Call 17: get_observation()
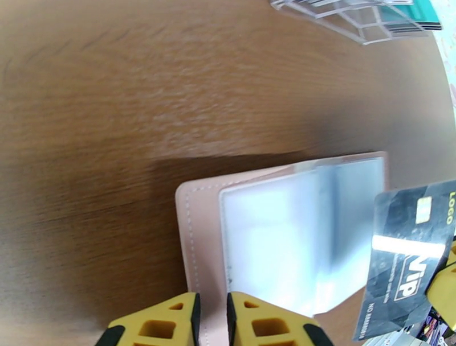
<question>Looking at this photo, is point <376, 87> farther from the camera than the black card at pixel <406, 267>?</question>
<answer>Yes.</answer>
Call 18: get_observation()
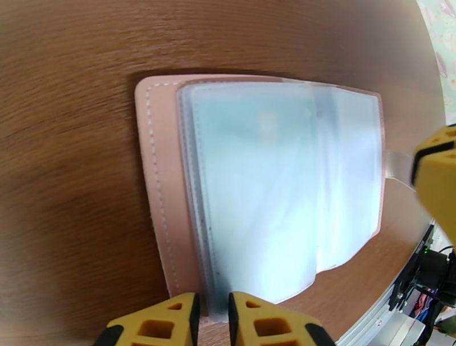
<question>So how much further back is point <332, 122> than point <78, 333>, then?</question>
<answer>It's 3.2 cm deeper.</answer>
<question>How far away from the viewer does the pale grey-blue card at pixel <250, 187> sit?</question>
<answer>8.7 cm.</answer>
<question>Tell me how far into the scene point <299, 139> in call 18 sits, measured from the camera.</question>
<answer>Looks like 9.4 cm.</answer>
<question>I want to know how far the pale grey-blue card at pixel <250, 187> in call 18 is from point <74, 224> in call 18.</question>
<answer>6.4 cm or so.</answer>
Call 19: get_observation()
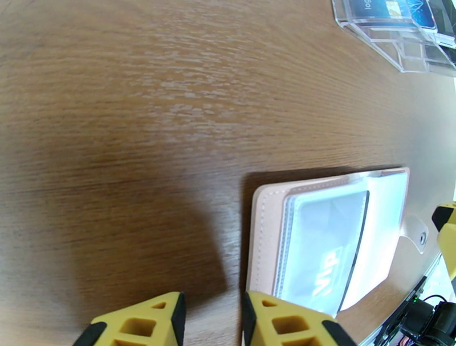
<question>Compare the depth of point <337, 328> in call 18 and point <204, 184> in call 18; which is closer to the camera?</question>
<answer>Point <204, 184> in call 18 is closer to the camera.</answer>
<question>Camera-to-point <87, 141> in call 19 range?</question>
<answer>6.6 cm, roughly.</answer>
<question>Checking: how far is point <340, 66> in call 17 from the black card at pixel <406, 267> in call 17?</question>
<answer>Straight line: 12.3 cm.</answer>
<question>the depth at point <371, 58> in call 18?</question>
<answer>Depth: 12.6 cm.</answer>
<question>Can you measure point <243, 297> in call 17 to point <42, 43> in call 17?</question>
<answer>Close to 13.6 cm.</answer>
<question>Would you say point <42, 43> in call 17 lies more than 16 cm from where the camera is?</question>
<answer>No.</answer>
